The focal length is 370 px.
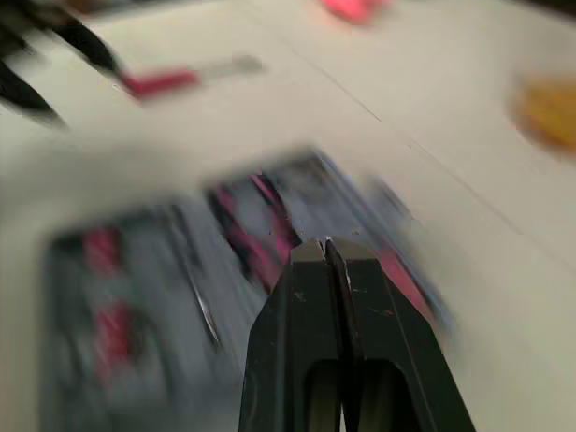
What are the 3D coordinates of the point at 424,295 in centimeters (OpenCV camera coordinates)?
(8.9, 5.2, 23.7)

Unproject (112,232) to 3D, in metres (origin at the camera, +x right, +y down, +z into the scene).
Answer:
(-0.145, 0.014, 0.301)

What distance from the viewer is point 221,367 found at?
0.22m

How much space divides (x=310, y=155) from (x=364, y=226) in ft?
0.37

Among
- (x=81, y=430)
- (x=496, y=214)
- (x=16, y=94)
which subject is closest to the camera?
(x=81, y=430)

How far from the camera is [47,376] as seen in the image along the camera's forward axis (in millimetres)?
230

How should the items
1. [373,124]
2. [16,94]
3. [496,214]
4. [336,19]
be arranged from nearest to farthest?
[16,94] → [496,214] → [373,124] → [336,19]

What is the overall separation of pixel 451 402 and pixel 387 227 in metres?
0.23

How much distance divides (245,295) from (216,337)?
33 millimetres

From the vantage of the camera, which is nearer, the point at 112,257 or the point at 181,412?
the point at 181,412

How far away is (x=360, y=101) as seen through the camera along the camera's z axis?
450 mm

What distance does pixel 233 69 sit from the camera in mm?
511

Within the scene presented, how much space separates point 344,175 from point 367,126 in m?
0.10

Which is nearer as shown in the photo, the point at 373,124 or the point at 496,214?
the point at 496,214

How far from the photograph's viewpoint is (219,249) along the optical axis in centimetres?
28.4

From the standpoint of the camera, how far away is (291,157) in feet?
1.22

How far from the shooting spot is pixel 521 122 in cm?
41.0

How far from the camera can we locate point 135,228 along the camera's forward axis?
30.3cm

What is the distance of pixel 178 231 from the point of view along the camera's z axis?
30.0cm

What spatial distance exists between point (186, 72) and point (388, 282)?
1.673 feet

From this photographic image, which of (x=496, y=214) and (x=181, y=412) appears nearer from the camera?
(x=181, y=412)

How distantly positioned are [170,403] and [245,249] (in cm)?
11.7

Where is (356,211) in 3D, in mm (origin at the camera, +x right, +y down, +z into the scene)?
(57, -3, 306)
